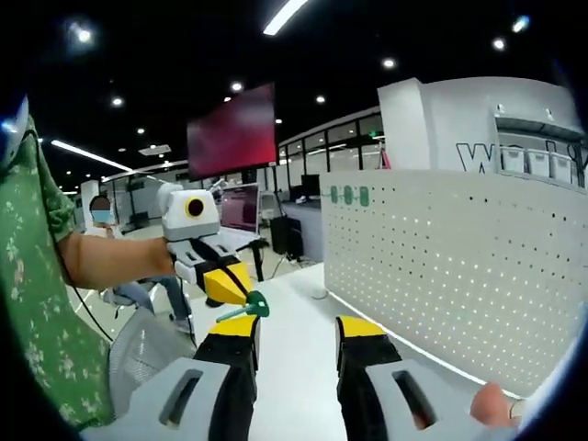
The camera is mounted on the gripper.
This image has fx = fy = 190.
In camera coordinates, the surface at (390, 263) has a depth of 0.366 m.
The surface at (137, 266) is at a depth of 0.229 m.
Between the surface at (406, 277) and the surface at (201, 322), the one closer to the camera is the surface at (406, 277).
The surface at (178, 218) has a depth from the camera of 0.207 m.
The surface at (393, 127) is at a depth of 2.240 m.
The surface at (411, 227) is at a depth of 0.311 m.
